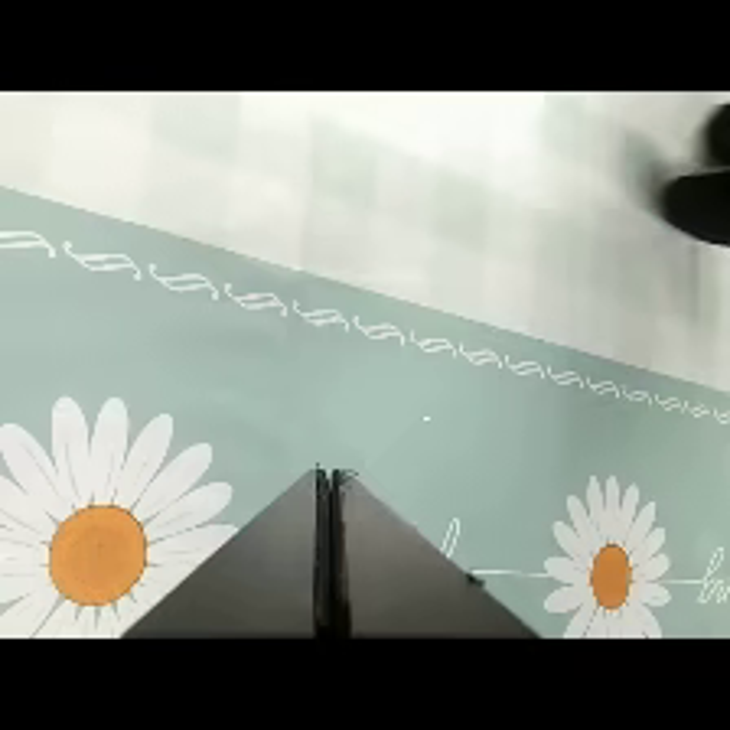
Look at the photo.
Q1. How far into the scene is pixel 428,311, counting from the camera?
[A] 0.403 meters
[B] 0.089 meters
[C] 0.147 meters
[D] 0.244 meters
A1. A

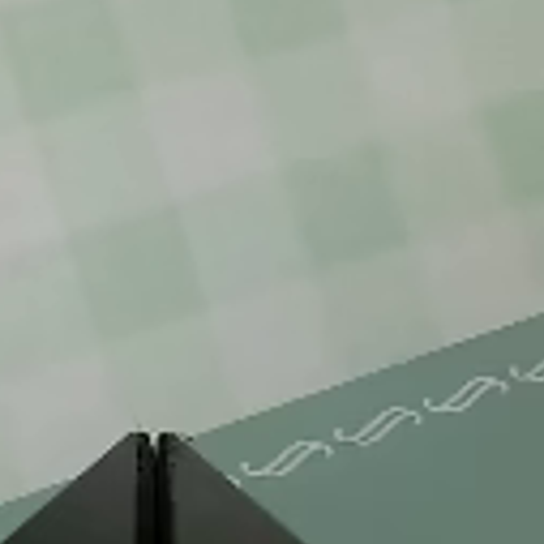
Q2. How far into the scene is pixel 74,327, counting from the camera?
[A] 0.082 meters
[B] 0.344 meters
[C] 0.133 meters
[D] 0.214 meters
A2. B

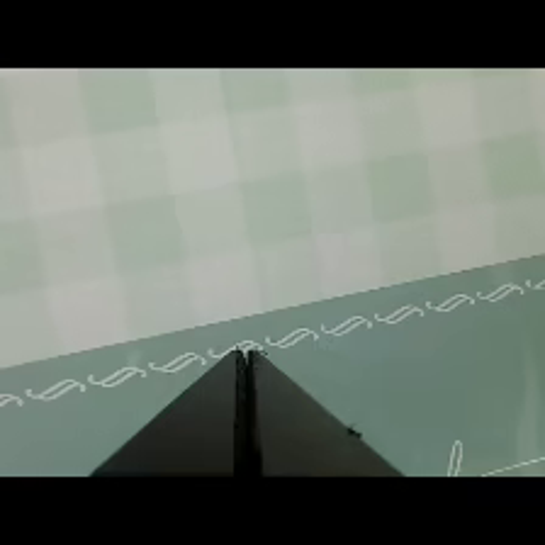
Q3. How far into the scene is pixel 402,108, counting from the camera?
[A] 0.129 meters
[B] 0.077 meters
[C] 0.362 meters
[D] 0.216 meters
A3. C

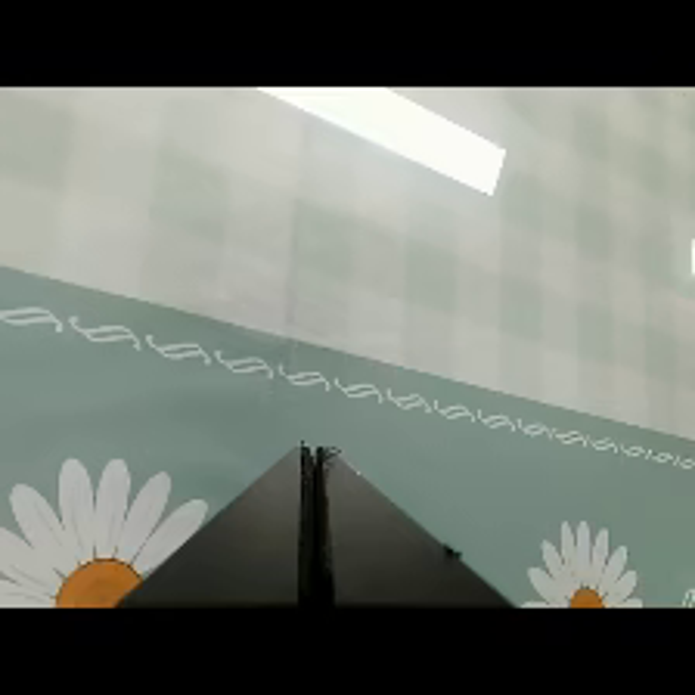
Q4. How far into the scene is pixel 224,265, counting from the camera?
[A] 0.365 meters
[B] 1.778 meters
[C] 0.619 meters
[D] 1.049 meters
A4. A

